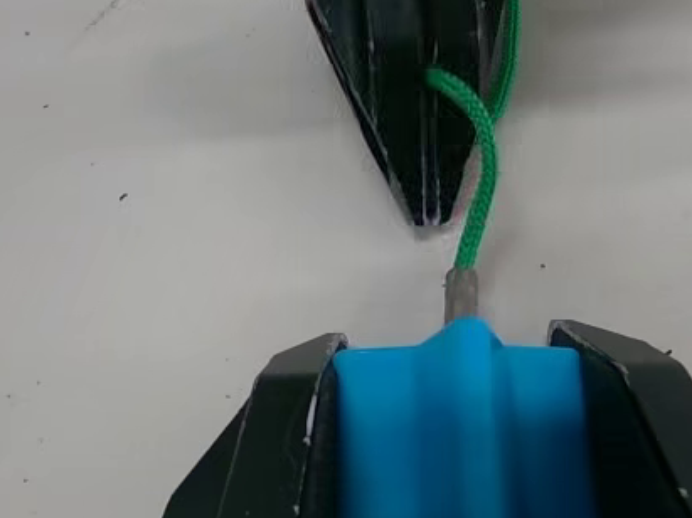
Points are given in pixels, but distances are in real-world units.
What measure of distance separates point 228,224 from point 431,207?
3.5 centimetres

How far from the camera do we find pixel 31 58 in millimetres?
139

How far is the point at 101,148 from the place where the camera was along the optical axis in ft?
0.41

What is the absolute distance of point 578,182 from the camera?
11.1cm

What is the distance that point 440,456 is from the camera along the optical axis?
0.07m

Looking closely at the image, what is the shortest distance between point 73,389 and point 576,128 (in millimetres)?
95

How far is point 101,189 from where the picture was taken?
0.12 meters

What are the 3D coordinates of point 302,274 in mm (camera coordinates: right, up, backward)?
(-7, -3, -109)

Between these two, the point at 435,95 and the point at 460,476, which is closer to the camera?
the point at 460,476

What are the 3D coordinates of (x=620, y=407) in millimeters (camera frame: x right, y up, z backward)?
(30, -16, -69)

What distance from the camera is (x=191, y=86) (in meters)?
0.13

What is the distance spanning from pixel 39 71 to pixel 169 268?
5.6 centimetres

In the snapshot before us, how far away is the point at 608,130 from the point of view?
115 mm

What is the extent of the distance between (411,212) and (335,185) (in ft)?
0.05

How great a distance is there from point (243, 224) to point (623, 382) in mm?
68

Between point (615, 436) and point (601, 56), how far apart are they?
0.08m

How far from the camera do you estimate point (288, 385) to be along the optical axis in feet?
0.25

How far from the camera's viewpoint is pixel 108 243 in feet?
0.38

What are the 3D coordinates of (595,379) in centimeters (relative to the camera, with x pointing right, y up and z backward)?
(3.0, -1.4, -7.6)

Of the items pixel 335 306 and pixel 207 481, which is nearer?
pixel 207 481

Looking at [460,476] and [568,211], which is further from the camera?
[568,211]
